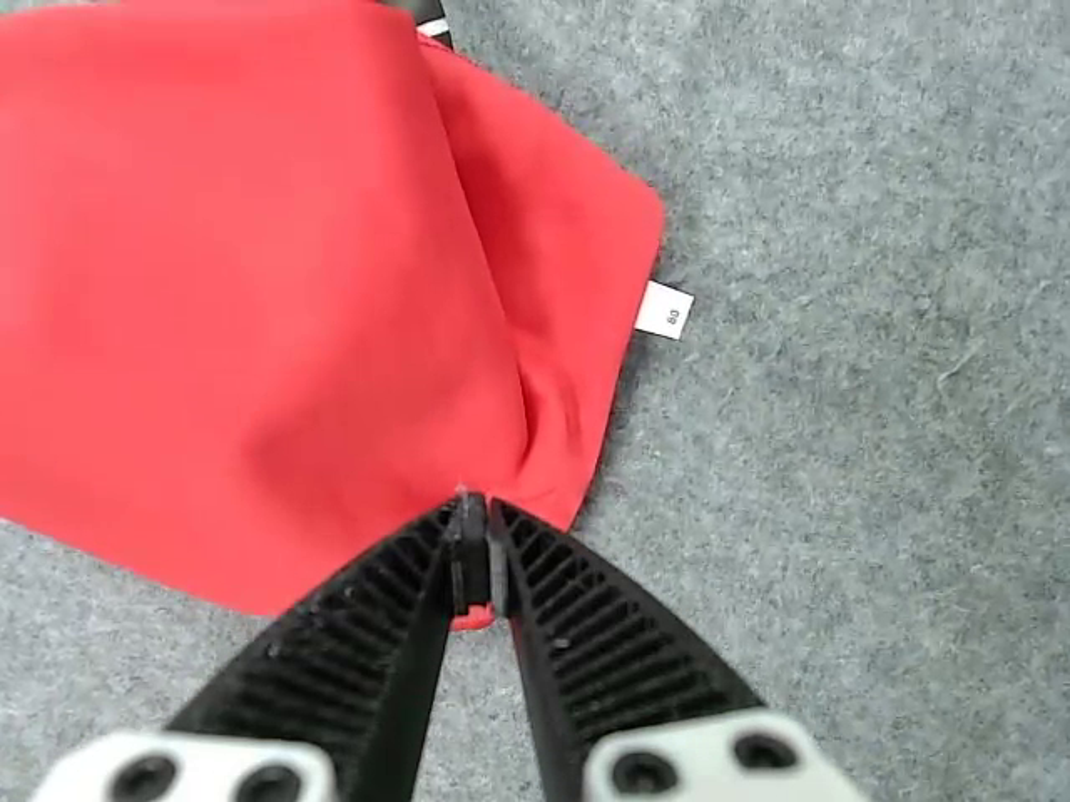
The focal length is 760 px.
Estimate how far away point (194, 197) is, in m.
0.171
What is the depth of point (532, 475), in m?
0.236
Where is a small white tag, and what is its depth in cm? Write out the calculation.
Location: (666, 308)
Endpoints: (656, 334), (671, 289)
Size in the image = sqrt((671 - 656)^2 + (334 - 289)^2) = 47 px
Physical size ≈ 1.4 cm
Depth = focal length * physical size / size in the image = 760 * 1.4 / 47 = 22.6 cm
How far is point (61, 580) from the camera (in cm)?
27.3
